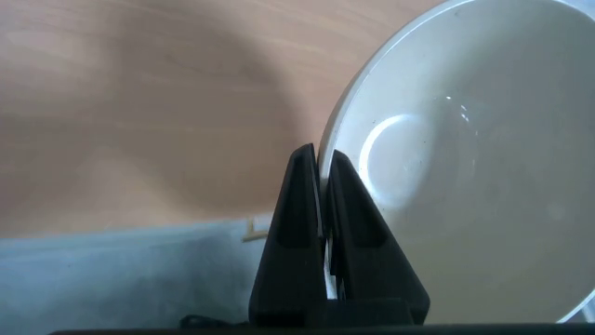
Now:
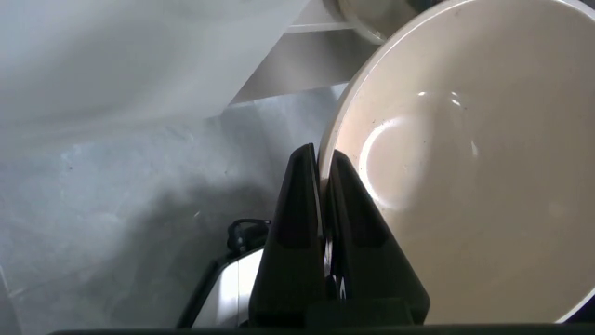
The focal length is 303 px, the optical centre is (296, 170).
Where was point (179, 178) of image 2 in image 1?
[151, 280]
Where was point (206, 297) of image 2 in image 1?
out of view
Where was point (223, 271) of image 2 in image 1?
out of view
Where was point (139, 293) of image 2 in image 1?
out of view
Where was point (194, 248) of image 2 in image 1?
out of view
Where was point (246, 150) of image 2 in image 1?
[210, 263]
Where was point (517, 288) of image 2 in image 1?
out of view
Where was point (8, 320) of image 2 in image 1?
out of view
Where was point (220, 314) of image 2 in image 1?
out of view
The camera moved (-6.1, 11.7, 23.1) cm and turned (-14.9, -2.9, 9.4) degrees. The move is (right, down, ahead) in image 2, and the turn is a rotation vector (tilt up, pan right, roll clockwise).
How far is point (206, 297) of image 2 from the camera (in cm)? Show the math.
Same point in image 1: out of view, so can't triangulate
Depth ≈ 46.8 cm
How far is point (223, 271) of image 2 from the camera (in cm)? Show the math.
Same point in image 1: out of view, so can't triangulate
Depth ≈ 48.1 cm
